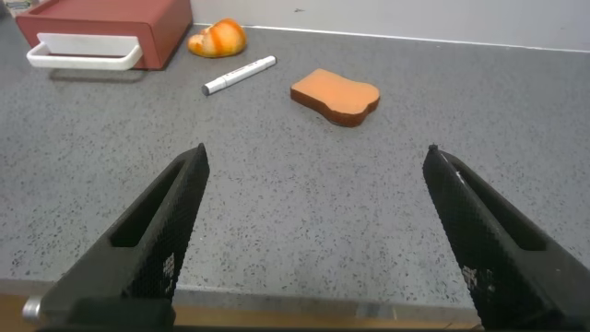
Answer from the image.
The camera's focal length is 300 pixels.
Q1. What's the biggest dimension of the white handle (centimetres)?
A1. About 15.5 centimetres

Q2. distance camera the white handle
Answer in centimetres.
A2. About 45.5 centimetres

